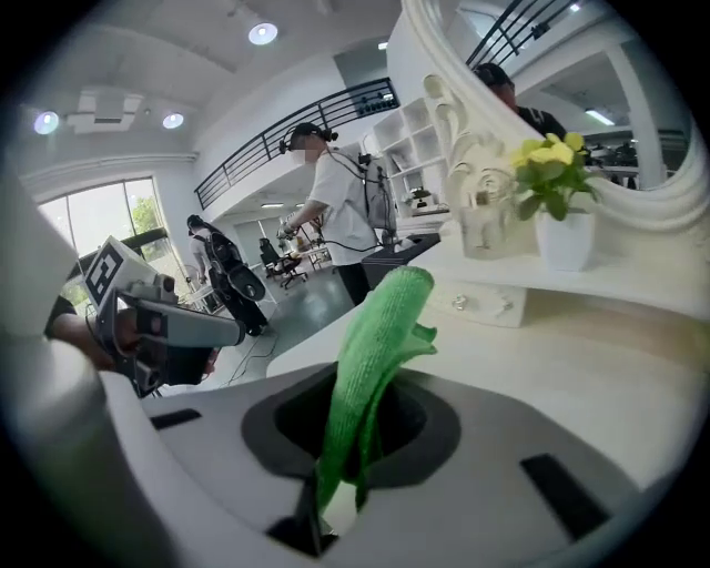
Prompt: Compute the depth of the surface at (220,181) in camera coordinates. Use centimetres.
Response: 344.2 cm

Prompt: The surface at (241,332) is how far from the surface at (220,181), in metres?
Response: 5.570 m

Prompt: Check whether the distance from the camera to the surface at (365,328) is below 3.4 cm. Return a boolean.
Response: false

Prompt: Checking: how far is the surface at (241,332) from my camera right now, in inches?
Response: 5.4 in

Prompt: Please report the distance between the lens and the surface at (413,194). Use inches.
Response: 68.5 in

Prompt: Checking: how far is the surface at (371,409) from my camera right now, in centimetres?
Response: 7.4 cm

